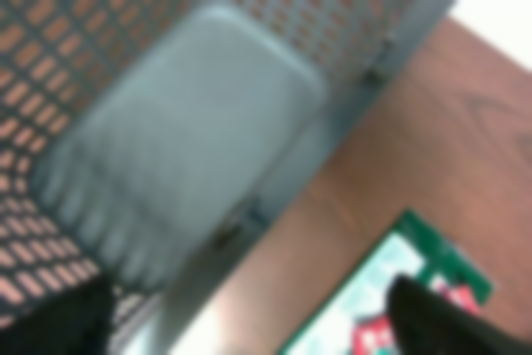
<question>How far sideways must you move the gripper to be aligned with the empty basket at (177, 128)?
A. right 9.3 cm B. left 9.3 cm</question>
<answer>B.</answer>
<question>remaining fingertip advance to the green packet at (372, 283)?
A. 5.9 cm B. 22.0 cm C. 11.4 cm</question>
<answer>B.</answer>
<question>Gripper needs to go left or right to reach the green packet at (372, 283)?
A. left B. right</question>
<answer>B.</answer>
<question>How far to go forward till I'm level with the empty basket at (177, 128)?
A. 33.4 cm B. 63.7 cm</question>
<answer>A.</answer>
